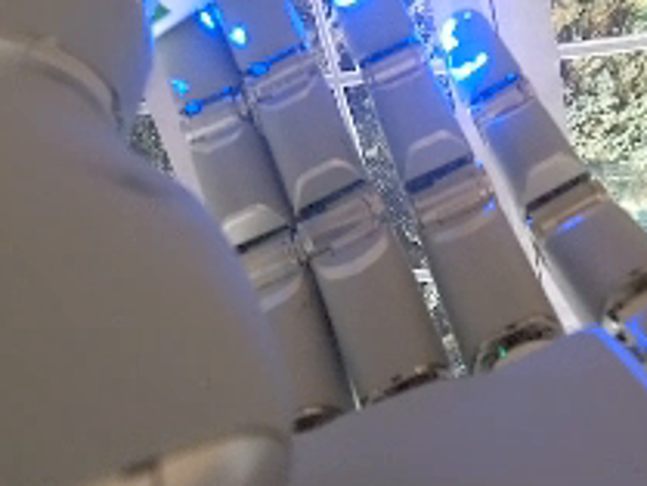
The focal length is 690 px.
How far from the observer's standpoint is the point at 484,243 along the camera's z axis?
0.120m

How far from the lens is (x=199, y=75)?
0.141 metres

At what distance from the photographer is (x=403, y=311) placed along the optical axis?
0.390ft

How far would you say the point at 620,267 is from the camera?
0.106 meters

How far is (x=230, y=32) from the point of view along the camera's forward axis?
0.140 metres

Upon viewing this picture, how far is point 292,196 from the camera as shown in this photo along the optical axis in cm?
13.3

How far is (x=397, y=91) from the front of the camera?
5.39 inches

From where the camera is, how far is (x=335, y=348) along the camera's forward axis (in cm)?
12.2
